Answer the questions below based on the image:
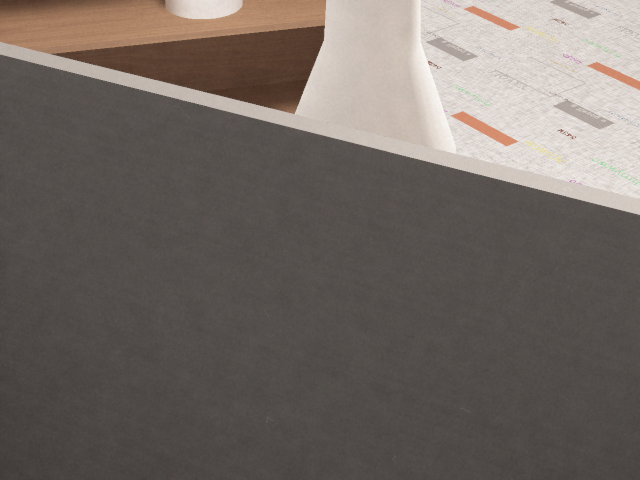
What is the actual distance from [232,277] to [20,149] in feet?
0.211

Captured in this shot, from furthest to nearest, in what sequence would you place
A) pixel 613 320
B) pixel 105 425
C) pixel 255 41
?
pixel 255 41 > pixel 105 425 > pixel 613 320

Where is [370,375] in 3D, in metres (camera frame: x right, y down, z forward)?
(0.012, 0.032, 0.295)

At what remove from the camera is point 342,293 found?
28.6cm

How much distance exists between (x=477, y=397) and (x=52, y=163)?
0.120 m

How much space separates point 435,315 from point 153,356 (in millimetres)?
88

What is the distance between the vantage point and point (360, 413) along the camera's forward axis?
30.2 cm

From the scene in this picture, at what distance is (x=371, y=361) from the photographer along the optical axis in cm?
29.2

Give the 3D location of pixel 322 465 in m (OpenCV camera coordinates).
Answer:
(0.001, 0.058, 0.318)

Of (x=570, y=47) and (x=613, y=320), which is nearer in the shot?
(x=613, y=320)

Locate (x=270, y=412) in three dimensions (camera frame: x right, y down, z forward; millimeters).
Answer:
(-13, 44, 318)

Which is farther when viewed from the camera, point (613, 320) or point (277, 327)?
point (277, 327)

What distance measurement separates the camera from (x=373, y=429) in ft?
0.994

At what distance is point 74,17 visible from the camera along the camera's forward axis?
137.2cm

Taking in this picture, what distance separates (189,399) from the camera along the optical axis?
33.0 cm

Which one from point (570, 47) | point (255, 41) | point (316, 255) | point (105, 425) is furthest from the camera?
point (570, 47)

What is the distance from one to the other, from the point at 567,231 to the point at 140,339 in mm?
128

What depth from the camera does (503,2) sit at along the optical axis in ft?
8.537

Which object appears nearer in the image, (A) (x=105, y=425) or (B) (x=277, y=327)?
(B) (x=277, y=327)

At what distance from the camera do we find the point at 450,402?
287mm

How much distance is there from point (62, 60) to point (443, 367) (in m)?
0.116

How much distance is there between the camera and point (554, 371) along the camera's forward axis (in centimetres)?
26.8

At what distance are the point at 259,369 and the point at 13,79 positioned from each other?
0.093 meters
